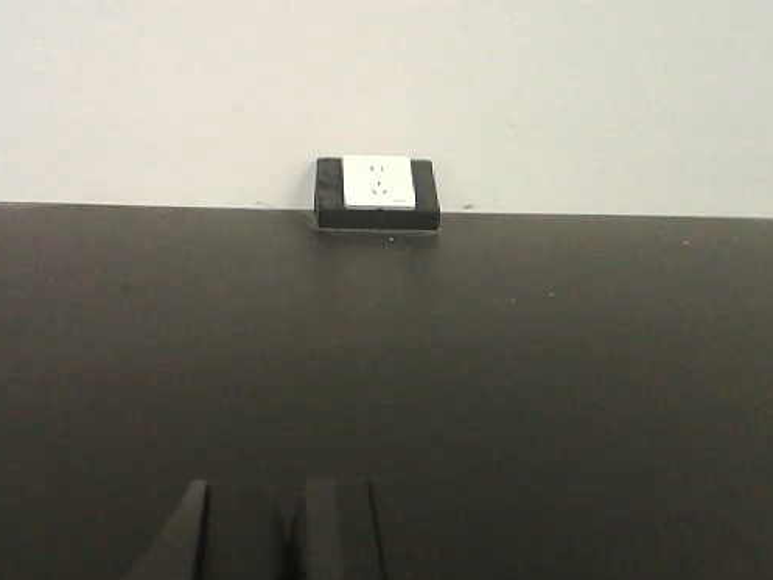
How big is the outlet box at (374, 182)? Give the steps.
Actual span: about 8.4 cm
Edges: (344, 182), (412, 182)
Span in the image = 412 - 344 = 68 px
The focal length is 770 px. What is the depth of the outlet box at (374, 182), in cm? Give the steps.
Distance from the camera = focal length * actual span / span in the image = 770 * 8.4 / 68 = 95.1 cm
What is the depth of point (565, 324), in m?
0.670
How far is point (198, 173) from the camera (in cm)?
98.2
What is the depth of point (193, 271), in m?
0.768
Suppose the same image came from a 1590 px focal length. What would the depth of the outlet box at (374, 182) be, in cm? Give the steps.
Distance from the camera = focal length * actual span / span in the image = 1590 * 8.4 / 68 = 196.4 cm
